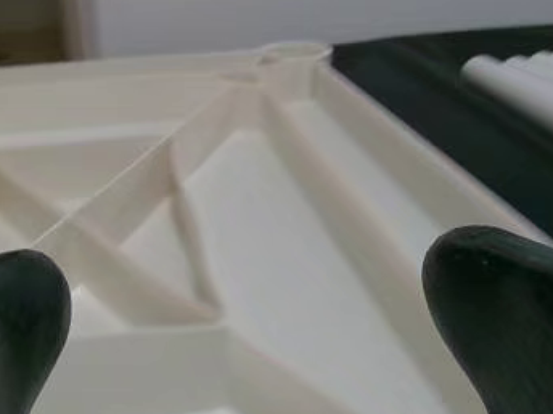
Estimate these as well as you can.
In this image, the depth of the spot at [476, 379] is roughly 0.095m.
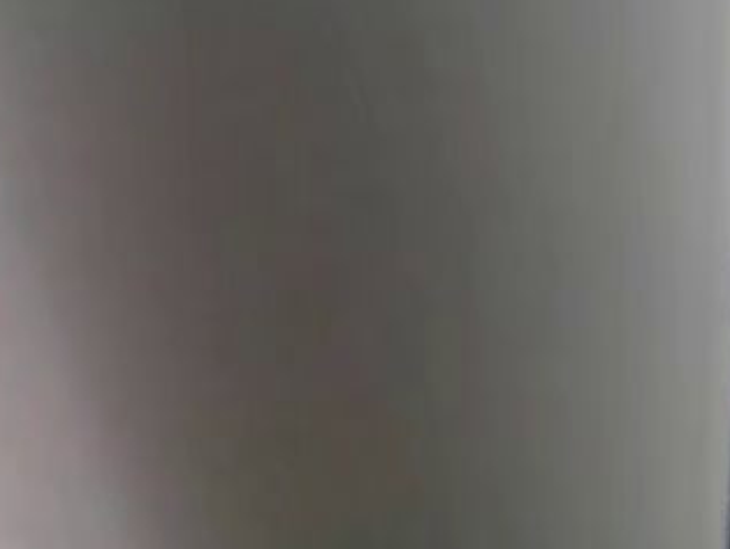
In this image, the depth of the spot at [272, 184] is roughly 0.049m.
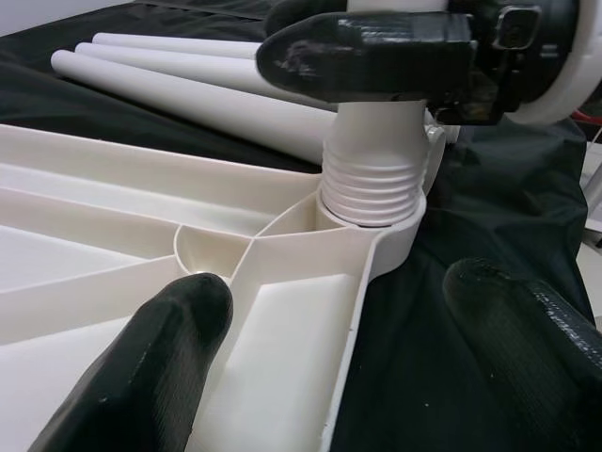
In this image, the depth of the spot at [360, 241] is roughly 0.174m.
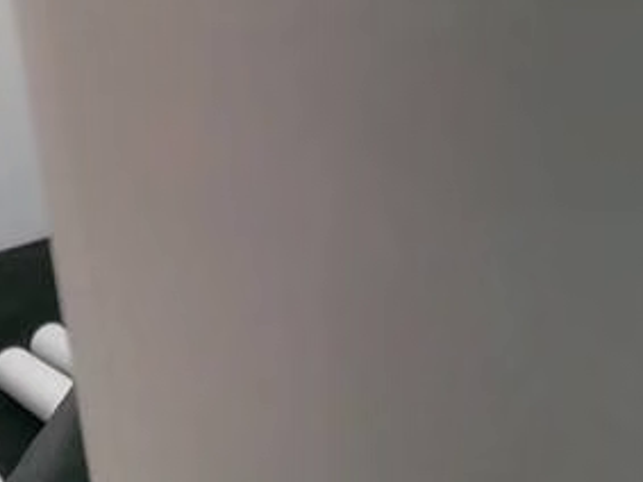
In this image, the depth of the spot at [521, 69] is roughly 0.046m.
